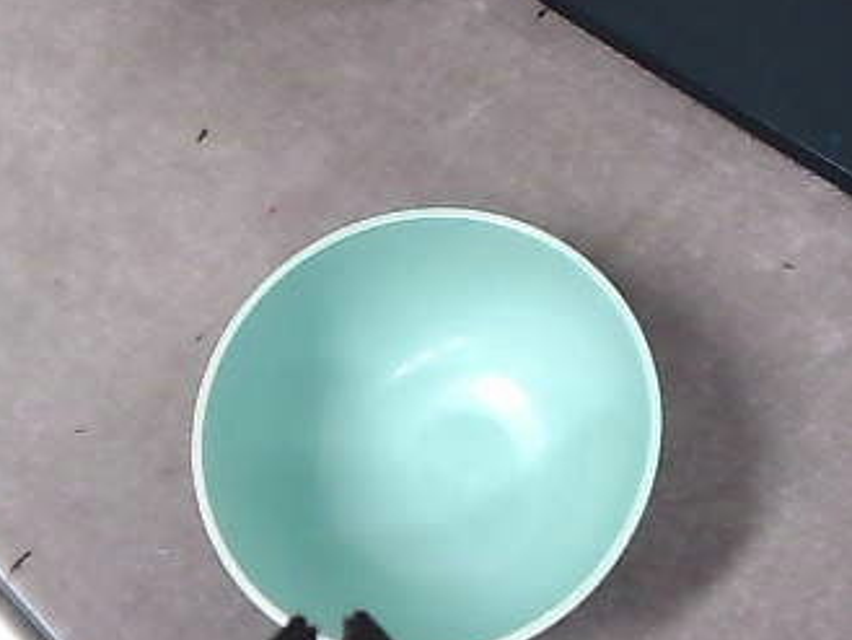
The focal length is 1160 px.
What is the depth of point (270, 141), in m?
0.399
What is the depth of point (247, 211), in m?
0.393
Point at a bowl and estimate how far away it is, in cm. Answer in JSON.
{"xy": [431, 431], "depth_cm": 34.1}
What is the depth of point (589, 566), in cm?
26.7
